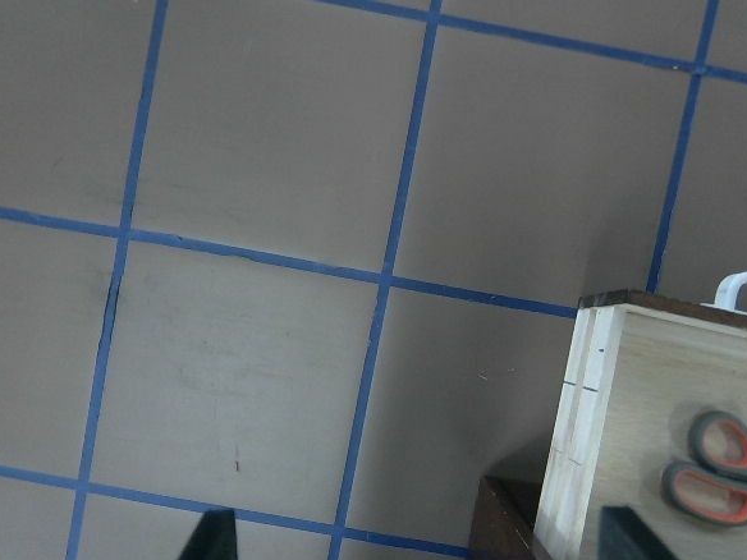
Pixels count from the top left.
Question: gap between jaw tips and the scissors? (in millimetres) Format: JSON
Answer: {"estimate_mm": 372}

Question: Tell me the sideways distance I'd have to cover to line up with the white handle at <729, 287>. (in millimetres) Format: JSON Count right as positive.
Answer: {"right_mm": 232}

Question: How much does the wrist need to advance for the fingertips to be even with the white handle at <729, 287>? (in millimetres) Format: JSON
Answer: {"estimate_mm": 244}

